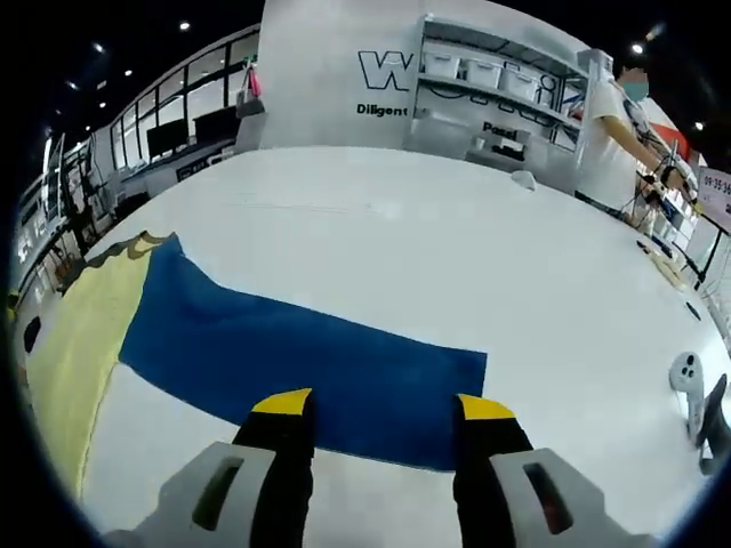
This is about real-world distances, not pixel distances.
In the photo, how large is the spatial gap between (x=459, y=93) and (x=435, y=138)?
932 millimetres

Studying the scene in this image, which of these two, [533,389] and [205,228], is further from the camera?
[205,228]

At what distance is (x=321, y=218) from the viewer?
0.318 meters

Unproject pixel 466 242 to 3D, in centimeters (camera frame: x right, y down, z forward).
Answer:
(11.3, -5.6, 29.6)

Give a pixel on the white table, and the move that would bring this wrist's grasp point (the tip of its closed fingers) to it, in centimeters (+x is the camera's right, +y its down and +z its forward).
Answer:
(457, 252), offset (8.1, -9.4, 14.7)

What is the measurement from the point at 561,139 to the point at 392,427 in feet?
9.969

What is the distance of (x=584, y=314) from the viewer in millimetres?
207

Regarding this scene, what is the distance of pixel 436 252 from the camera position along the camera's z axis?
27.0 cm

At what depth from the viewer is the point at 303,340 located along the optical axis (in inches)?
6.38

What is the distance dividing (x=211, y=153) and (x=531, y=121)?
10.526ft

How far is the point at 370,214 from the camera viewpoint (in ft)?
1.100

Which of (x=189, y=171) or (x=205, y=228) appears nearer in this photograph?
(x=205, y=228)

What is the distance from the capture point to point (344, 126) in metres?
2.090

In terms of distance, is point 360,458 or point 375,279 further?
point 375,279

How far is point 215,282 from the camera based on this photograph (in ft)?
0.685

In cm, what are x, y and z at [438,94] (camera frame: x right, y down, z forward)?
(57.2, -187.7, 176.0)

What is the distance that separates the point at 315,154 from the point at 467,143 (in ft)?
4.150

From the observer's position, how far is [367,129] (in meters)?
2.102
